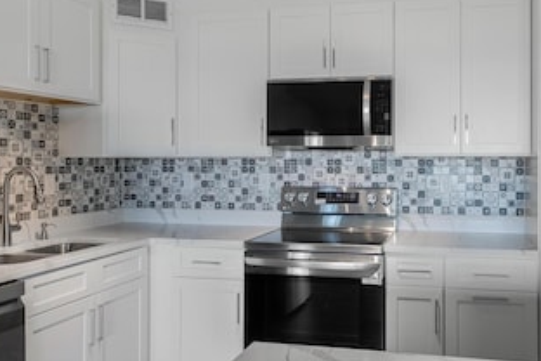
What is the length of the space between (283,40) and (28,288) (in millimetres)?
1832

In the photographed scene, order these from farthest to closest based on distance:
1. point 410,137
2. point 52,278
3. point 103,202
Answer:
point 103,202, point 410,137, point 52,278

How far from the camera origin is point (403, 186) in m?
3.37

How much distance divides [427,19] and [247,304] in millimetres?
1814

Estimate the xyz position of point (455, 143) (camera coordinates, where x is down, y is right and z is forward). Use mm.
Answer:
(-202, 1005, 3024)

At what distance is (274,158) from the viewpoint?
12.0ft

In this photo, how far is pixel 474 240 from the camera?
2944 millimetres

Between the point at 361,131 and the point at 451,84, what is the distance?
0.55 meters

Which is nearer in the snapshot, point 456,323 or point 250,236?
point 456,323

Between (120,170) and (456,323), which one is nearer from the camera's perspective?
(456,323)

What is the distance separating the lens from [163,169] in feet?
13.0

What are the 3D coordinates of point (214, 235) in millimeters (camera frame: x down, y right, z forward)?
(306, -300, 3376)

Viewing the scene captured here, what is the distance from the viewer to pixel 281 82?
3275 millimetres

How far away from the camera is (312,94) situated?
321 centimetres

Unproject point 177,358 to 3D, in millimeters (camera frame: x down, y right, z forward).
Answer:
(956, -479, 3274)

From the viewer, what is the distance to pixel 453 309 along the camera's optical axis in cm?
275

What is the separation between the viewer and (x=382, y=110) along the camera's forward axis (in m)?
3.08

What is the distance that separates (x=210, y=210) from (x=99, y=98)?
0.95 meters

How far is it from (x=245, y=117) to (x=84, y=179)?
3.59ft

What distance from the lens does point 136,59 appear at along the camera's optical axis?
3.56 meters

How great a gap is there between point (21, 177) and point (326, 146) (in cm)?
162

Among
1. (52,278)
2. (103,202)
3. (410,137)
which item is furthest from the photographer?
(103,202)

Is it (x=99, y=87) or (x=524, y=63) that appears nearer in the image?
(x=524, y=63)
